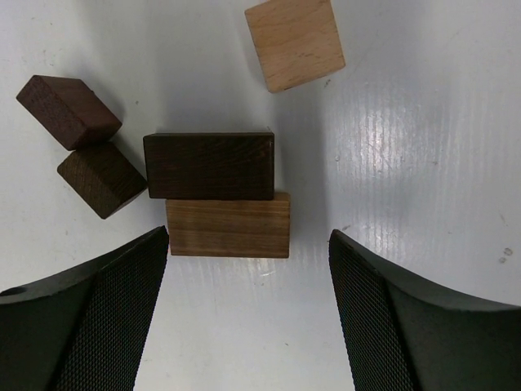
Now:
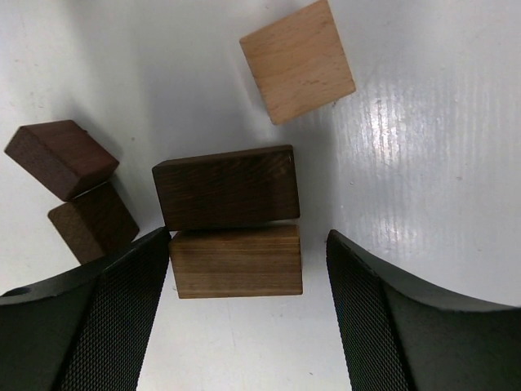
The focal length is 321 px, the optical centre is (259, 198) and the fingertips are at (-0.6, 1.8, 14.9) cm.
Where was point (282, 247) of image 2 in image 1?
[273, 210]
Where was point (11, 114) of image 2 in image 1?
[22, 69]
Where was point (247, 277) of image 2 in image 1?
[238, 238]
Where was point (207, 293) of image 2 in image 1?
[198, 251]
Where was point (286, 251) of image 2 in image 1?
[276, 213]
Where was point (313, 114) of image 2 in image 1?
[306, 90]
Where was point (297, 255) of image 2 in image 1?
[286, 218]
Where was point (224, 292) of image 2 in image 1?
[214, 251]
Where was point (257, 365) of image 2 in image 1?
[236, 332]
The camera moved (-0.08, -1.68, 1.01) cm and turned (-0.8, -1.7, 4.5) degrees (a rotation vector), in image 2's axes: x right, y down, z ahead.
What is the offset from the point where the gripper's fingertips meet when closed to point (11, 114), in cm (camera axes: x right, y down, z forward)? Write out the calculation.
Same point in image 1: (22, 69)
Lens distortion: small
With the camera's turn undone = (22, 69) rotated by (0.8, 1.7, -4.5) degrees = (26, 85)
Parallax in y = 85 - 114 = -29 px
Pixels from centre = 85 - 198 = -113 px
Depth = (focal length * move down - pixels from centre * move ahead) / parallax = (321 * (-1.68) - (-113) * 1.01) / (-29) = (-539.28 - (-114.13)) / (-29) = -425.15 / (-29) = 14.7 cm
Right of the camera ~ -11.5 cm
Down from the camera ~ -3.9 cm
Offset = (right, down, depth) - fingertips = (-11.5, -3.9, 14.7) - (-0.6, 1.8, 14.9) = (-10.9, -5.7, -0.2) cm
Between the fingers? no
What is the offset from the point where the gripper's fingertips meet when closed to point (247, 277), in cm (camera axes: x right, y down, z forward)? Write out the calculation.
Same point in image 1: (238, 238)
Lens distortion: small
With the camera's turn undone = (238, 238) rotated by (0.8, 1.7, -4.5) degrees = (251, 235)
Parallax in y = 235 - 277 = -42 px
Pixels from centre = 235 - 198 = 37 px
Depth = (focal length * move down - pixels from centre * move ahead) / parallax = (321 * (-1.68) - 37 * 1.01) / (-42) = (-539.28 - 37.37) / (-42) = -576.65 / (-42) = 13.7 cm
Right of the camera = (x - centre x) * depth / focal length = (247 - 259) * 13.7 / 321 = -0.5 cm
Down from the camera = (y - centre y) * depth / focal length = (277 - 198) * 13.7 / 321 = 3.4 cm
Offset = (right, down, depth) - fingertips = (-0.5, 3.4, 13.7) - (-0.6, 1.8, 14.9) = (0.1, 1.6, -1.2) cm
Between the fingers? yes
